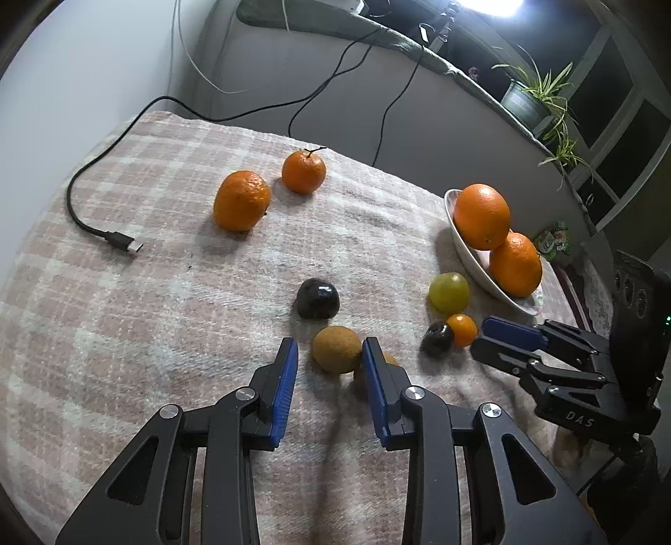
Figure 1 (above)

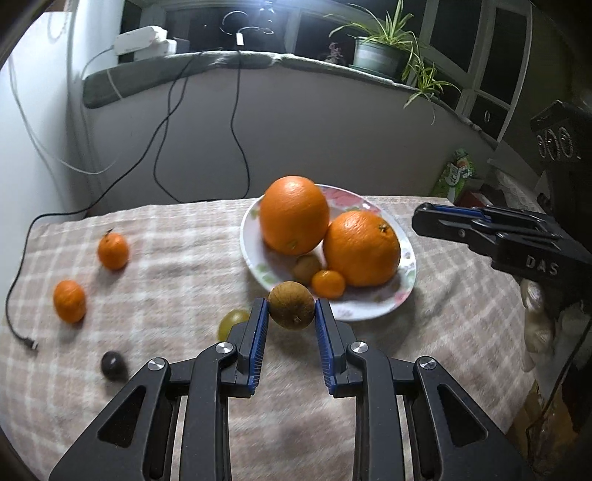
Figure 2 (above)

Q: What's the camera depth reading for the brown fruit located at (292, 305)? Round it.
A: ~11cm
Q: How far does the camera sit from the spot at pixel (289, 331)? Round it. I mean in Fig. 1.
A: ~14cm
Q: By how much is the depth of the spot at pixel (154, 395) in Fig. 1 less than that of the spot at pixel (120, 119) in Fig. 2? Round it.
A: 24cm
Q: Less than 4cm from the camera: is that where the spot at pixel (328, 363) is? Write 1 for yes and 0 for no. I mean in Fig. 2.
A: 0
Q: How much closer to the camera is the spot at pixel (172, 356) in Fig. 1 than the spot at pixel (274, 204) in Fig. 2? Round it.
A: 8cm
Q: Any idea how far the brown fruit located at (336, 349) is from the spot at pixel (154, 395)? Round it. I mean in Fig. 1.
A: ~9cm
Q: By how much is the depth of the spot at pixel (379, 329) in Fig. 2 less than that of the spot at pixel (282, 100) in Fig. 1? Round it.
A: 23cm
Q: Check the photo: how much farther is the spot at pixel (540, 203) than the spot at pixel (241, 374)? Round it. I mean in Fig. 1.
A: ~53cm
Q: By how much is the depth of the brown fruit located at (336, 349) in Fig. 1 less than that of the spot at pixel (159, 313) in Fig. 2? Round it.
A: 5cm
